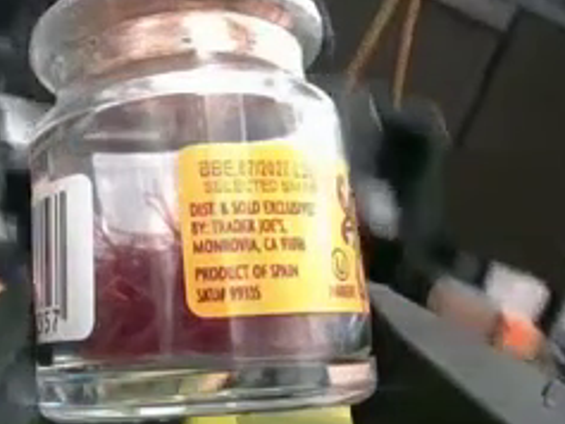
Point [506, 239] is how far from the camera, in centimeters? 457.3cm
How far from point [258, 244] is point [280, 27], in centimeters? 2.8cm
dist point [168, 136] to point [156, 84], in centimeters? 0.6cm
